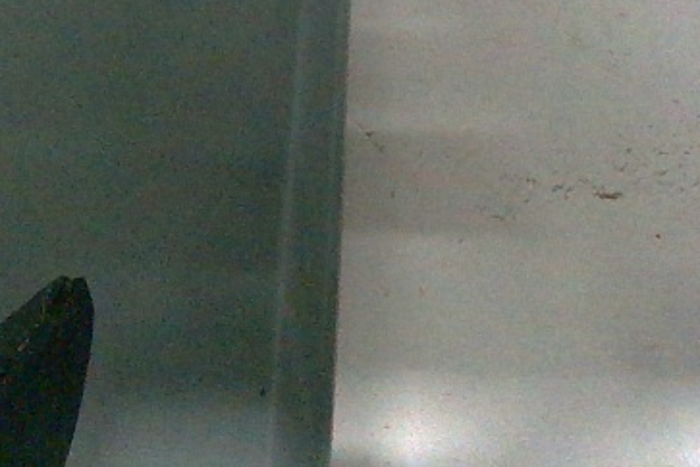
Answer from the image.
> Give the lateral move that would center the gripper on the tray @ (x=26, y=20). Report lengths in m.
Left: 0.073 meters
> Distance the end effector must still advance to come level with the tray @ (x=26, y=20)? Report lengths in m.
About 0.071 meters
